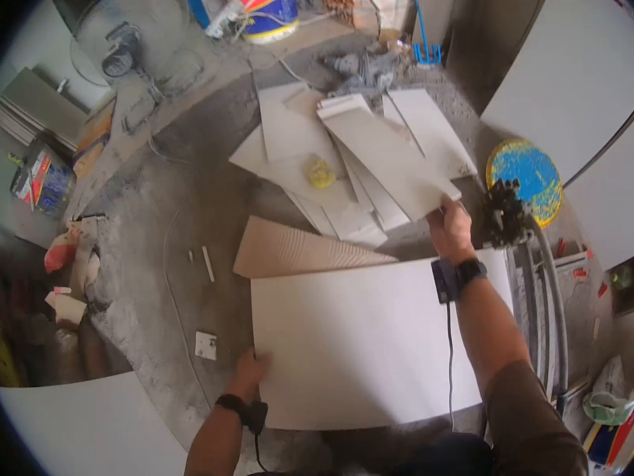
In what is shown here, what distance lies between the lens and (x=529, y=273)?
0.393 meters

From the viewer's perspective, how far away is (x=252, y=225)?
0.610 meters

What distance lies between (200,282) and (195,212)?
21.8 centimetres

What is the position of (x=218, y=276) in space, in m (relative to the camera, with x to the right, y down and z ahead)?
(-0.267, 0.104, 0.618)

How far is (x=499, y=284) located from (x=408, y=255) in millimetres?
261

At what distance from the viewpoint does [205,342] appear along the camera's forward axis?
0.561 m

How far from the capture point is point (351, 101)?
668 mm

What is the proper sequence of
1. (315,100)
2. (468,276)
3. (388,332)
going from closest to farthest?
(468,276)
(388,332)
(315,100)

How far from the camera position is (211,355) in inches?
21.59

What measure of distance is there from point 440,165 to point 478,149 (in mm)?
179

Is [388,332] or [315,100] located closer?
[388,332]

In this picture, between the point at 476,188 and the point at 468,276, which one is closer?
the point at 468,276

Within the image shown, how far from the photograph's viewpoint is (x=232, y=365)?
0.526 meters

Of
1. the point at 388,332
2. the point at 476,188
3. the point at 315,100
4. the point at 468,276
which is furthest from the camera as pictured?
the point at 315,100

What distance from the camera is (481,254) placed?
0.507 meters

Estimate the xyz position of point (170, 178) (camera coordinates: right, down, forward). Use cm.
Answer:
(-51.9, -20.6, 73.2)

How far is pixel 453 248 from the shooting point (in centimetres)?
36.7

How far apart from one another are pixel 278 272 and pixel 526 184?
2.502ft

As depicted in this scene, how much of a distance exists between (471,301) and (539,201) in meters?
0.520

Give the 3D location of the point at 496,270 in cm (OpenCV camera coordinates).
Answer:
(44.6, 8.6, 48.9)

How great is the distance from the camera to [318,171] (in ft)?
1.982

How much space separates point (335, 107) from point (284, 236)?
0.410 metres

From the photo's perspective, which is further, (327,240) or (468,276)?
(327,240)
